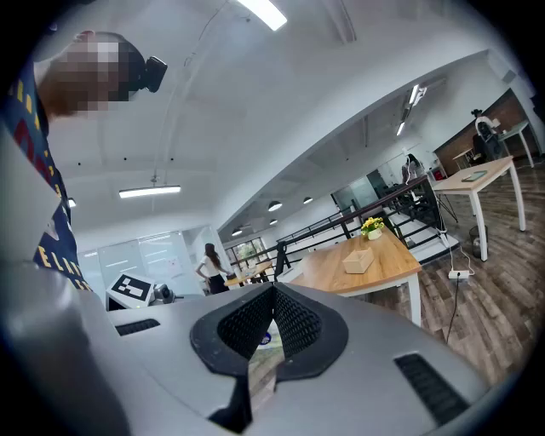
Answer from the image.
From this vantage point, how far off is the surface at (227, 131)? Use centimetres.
248.9 centimetres
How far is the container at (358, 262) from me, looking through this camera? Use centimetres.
58.4 centimetres
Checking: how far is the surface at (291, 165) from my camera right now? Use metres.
2.087 metres
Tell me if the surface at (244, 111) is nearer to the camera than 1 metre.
no
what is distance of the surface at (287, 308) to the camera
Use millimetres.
81 millimetres
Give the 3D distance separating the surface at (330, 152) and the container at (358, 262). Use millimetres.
5594 millimetres
